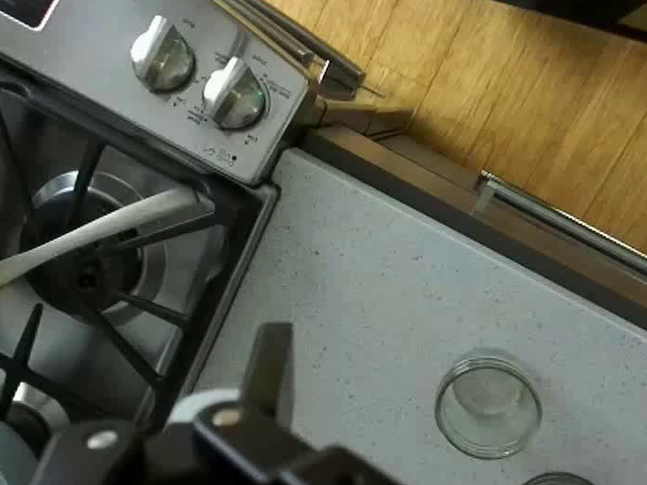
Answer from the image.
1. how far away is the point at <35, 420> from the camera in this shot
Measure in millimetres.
705
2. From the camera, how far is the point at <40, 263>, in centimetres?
62.5
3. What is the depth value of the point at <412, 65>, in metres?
1.482
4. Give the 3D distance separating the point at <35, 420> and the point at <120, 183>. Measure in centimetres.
27.5
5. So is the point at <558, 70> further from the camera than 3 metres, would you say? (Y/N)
N
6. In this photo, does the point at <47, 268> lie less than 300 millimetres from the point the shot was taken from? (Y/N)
N
